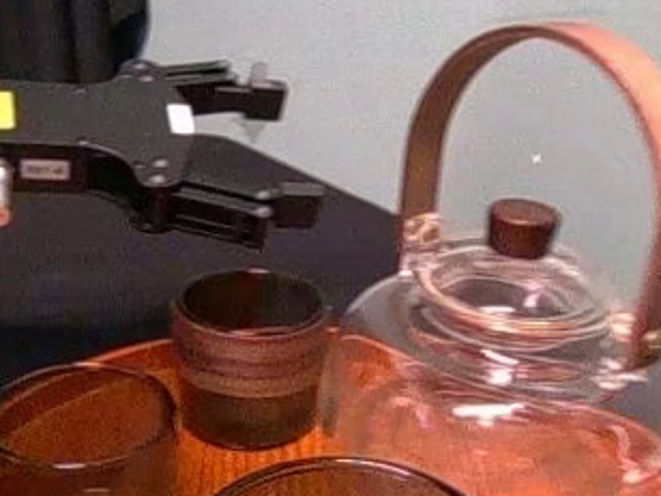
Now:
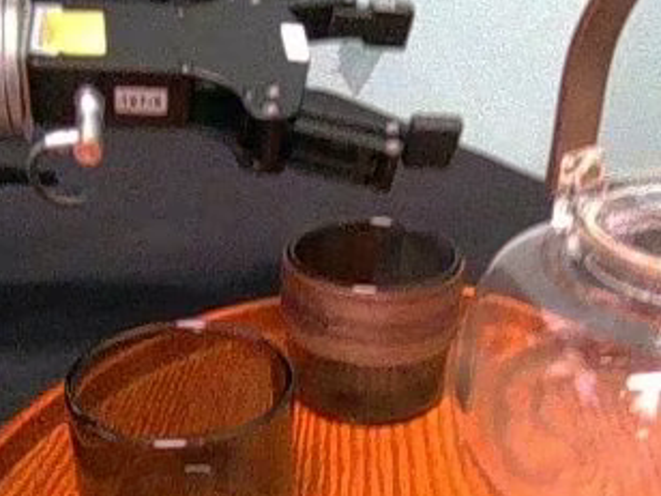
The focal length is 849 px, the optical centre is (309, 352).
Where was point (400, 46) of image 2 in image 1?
[274, 118]
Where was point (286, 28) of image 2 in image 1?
[172, 107]
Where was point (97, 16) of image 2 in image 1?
[6, 95]
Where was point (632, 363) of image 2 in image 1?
[458, 396]
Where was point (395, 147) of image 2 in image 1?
[266, 210]
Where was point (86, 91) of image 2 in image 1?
out of view
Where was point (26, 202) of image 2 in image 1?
out of view
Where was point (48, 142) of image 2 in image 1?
out of view
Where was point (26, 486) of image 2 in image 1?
out of view
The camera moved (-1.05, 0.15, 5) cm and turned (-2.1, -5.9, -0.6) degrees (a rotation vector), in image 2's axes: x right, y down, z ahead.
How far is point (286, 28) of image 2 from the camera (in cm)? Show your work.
Match in image 1: (172, 107)
Lens distortion: small
Corrected for the turn = (172, 107) rotated by (2.1, 5.9, 0.6) degrees = (262, 75)
Parallax in y = 75 - 28 = 47 px
Pixels from centre = 75 - 352 = -277 px
Depth = (focal length × move down - pixels from centre × move ahead) / parallax = (849 × 0.15 - (-277) × 5) / 47 = (127.35 - (-1385)) / 47 = 1512.35 / 47 = 32.2 cm
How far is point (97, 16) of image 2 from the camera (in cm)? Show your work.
Match in image 1: (6, 95)
Lens distortion: small
Corrected for the turn = (6, 95) rotated by (2.1, 5.9, 0.6) degrees = (101, 66)
Parallax in y = 66 - 16 = 50 px
Pixels from centre = 66 - 352 = -286 px
Depth = (focal length × move down - pixels from centre × move ahead) / parallax = (849 × 0.15 - (-286) × 5) / 50 = (127.35 - (-1430)) / 50 = 1557.35 / 50 = 31.1 cm
